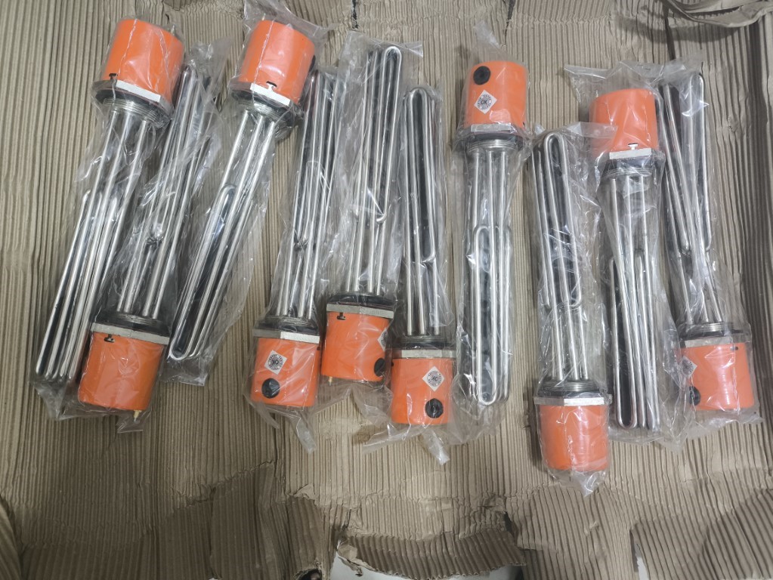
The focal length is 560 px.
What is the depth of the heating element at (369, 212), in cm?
67.4
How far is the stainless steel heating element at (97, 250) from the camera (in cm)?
63.4
